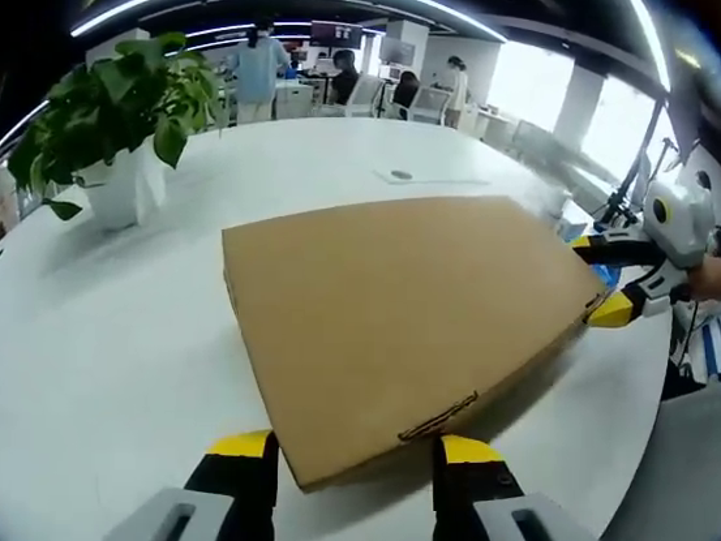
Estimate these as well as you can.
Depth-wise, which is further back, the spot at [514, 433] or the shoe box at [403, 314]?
The more distant is the spot at [514, 433].
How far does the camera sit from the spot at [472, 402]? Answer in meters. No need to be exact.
Estimated at 0.09 m.
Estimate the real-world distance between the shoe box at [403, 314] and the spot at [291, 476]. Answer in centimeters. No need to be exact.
13 cm or so.
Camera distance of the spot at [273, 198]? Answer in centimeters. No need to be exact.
Around 38 cm.
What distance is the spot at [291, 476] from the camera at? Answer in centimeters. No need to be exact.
Estimated at 14 cm.
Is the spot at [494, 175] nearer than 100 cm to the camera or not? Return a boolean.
True
